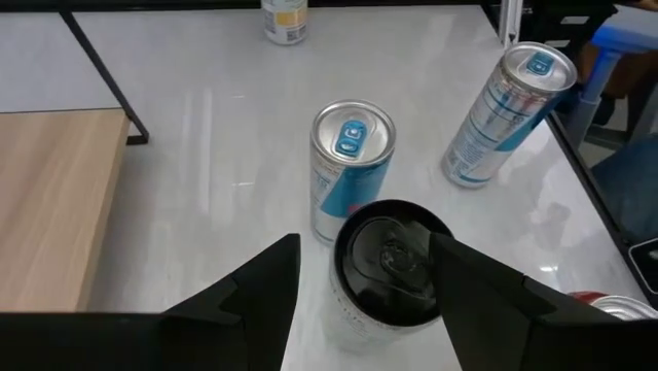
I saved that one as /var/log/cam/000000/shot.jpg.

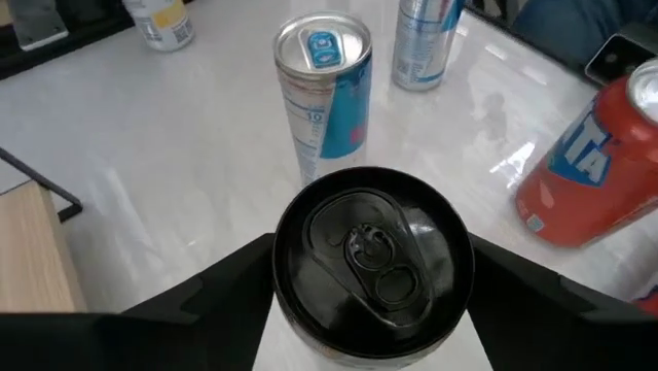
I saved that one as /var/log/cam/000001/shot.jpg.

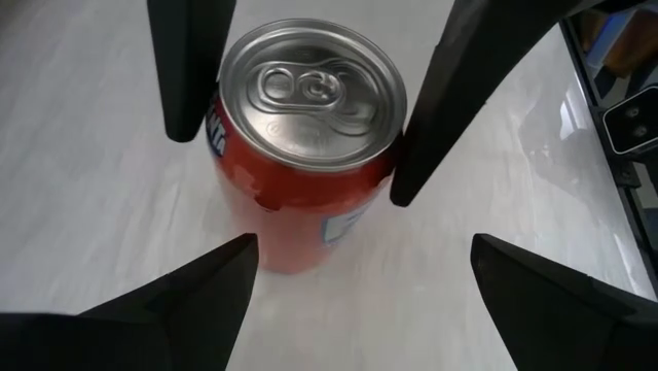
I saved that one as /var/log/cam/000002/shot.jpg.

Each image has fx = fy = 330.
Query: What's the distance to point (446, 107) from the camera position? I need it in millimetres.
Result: 91 mm
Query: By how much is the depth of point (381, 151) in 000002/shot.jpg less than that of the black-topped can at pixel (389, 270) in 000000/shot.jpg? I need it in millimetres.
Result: 45 mm
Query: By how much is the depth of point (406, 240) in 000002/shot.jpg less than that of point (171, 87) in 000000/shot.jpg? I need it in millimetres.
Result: 170 mm
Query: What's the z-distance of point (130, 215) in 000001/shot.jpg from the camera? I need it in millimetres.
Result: 276 mm
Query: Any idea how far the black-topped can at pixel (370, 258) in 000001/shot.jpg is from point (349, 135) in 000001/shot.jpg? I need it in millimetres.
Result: 124 mm
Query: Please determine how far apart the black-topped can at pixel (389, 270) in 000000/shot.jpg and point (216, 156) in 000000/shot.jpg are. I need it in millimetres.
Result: 262 mm
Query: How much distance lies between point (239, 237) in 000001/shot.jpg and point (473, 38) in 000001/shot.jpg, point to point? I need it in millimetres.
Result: 329 mm
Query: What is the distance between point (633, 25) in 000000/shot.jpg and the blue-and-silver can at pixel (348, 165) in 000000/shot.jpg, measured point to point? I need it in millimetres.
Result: 768 mm
